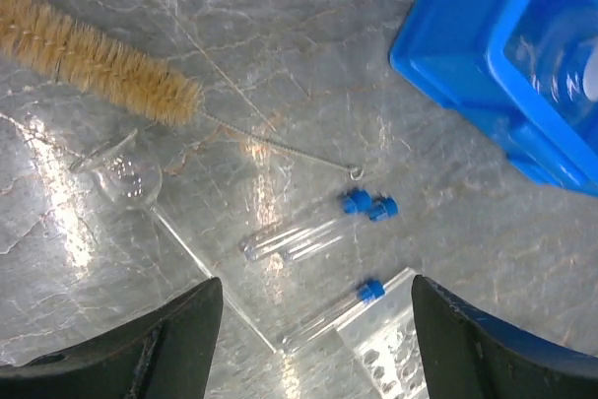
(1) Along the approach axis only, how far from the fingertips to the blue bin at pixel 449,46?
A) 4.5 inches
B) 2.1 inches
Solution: A)
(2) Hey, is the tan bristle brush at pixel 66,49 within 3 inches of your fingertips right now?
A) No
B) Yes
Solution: A)
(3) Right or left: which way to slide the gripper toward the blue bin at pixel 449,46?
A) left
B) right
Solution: B)
